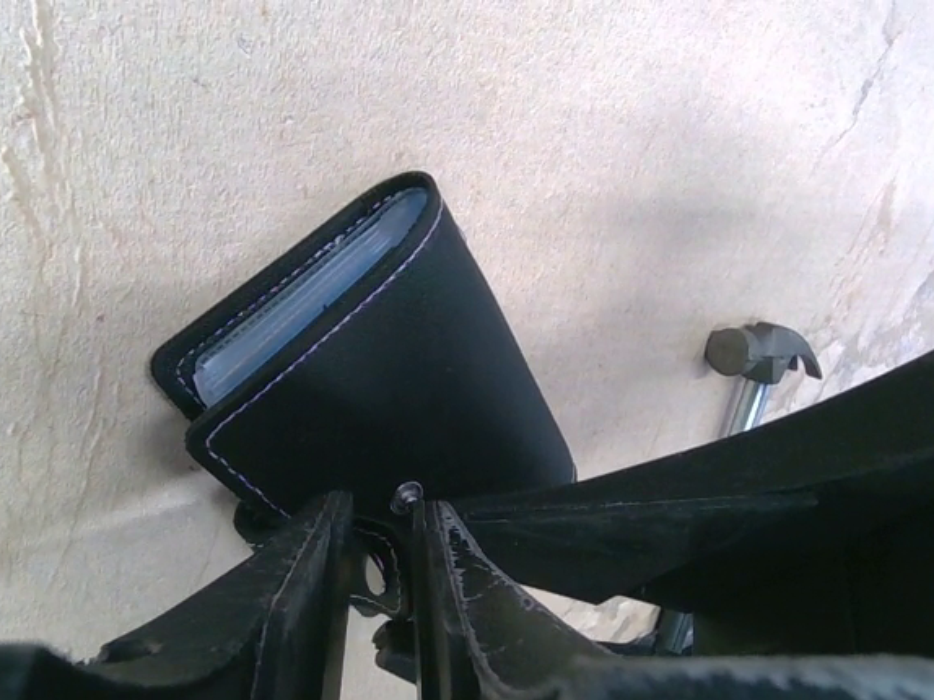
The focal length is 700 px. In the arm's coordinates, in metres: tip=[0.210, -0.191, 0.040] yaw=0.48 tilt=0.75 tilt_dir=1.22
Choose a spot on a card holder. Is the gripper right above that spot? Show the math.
Card holder: pixel (349, 381)
Going straight down, the gripper lands at: (350, 487)
Offset right in the image ≈ 0.000 m
Offset up in the image ≈ 0.026 m
Image right, in the arm's axes = (cos(yaw), sin(yaw)) = (cos(0.48), sin(0.48)) = (0.887, 0.462)
Image up, in the arm's axes = (-sin(yaw), cos(yaw)) = (-0.462, 0.887)
Move = offset right × image right + offset up × image up = 0.000 × (0.887, 0.462) + 0.026 × (-0.462, 0.887) = (-0.012, 0.023) m
Goal = tip + move = (0.210, -0.191) + (-0.012, 0.023) = (0.198, -0.168) m
Distance to move = √((-0.012)² + 0.023²) = 0.026 m
Lined up (within 0.02 m)? 0.026 ≥ 0.02, so no
